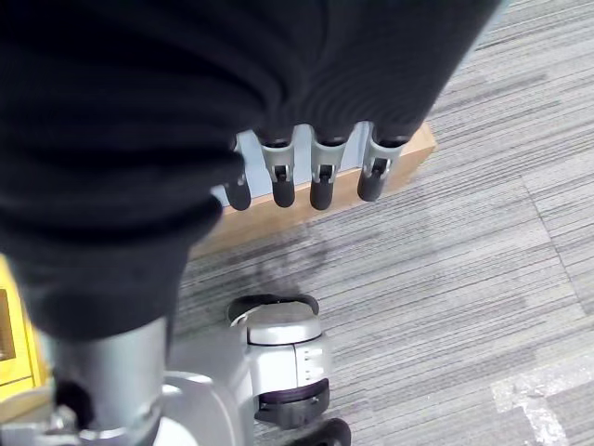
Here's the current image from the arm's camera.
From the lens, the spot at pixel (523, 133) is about 60 centimetres away.
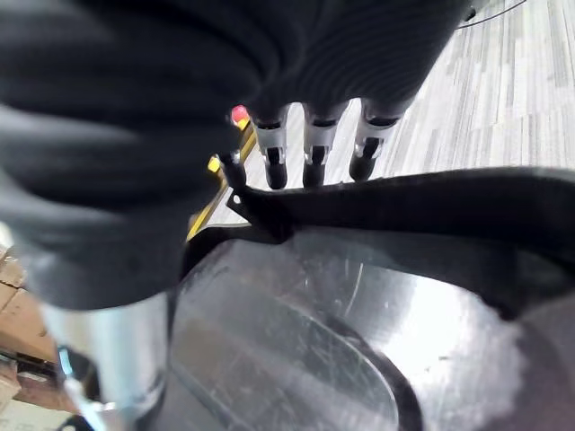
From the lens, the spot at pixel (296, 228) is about 19 centimetres away.
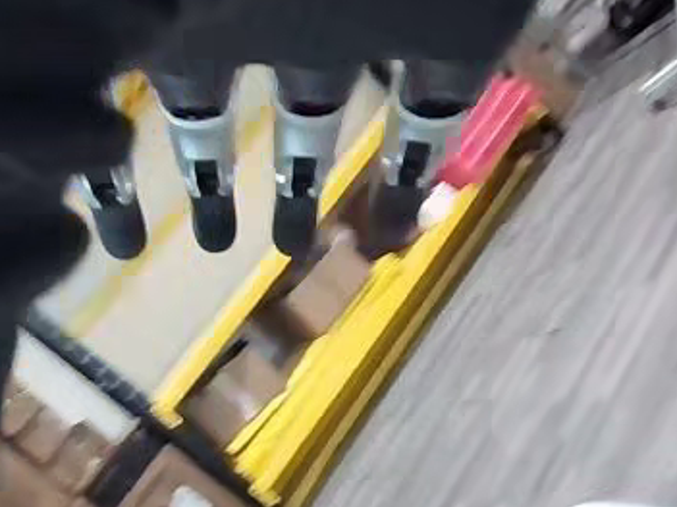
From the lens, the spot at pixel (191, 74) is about 10 centimetres away.
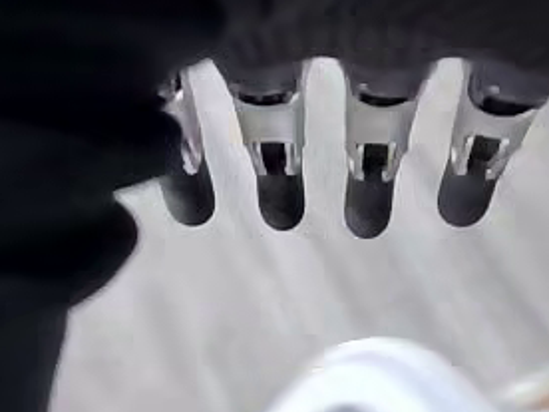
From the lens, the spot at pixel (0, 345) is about 6 centimetres away.
